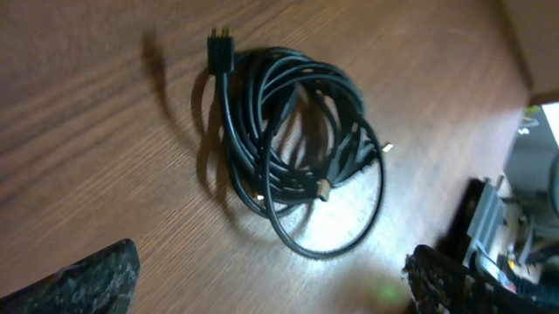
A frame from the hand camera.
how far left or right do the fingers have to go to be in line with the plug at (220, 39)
0.034 m left
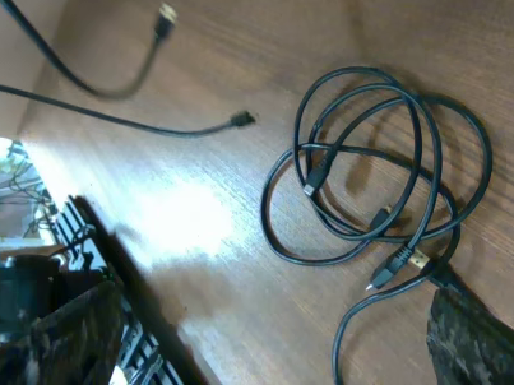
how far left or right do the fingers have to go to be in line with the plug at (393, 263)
0.087 m right
